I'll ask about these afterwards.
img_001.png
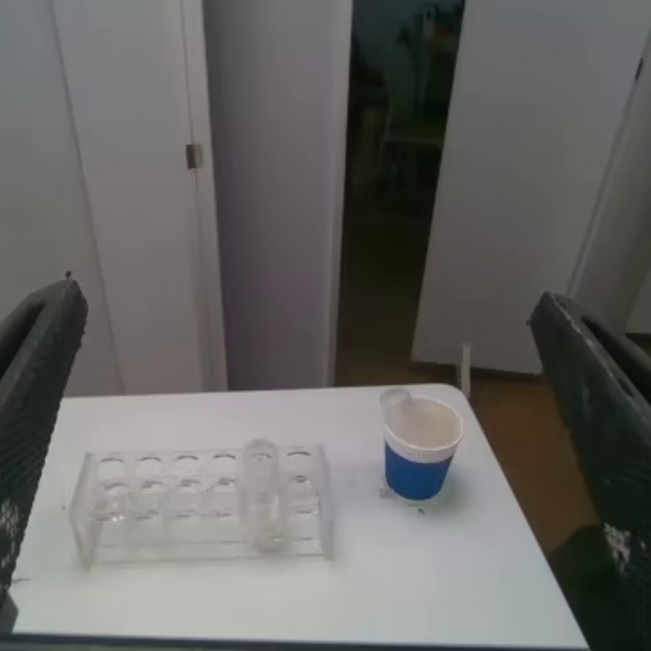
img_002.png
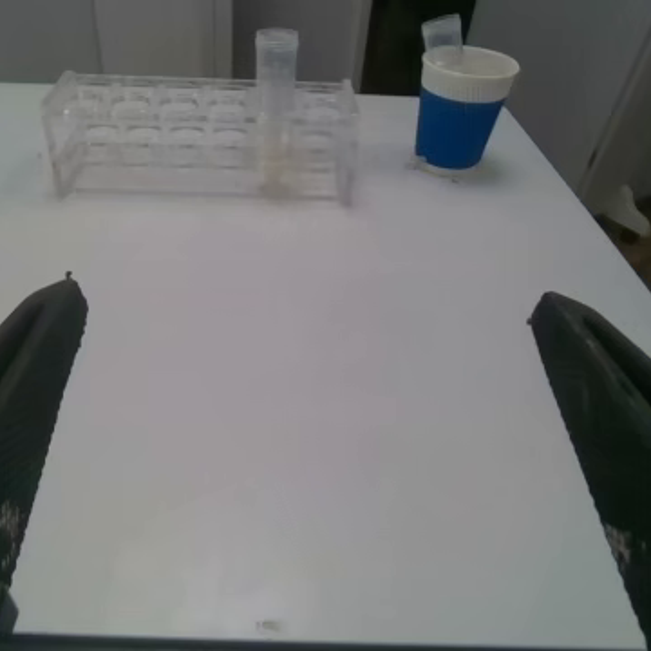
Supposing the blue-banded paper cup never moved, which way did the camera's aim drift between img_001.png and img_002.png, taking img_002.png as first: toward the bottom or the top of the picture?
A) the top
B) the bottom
A
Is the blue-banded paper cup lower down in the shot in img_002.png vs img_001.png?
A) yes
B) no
B
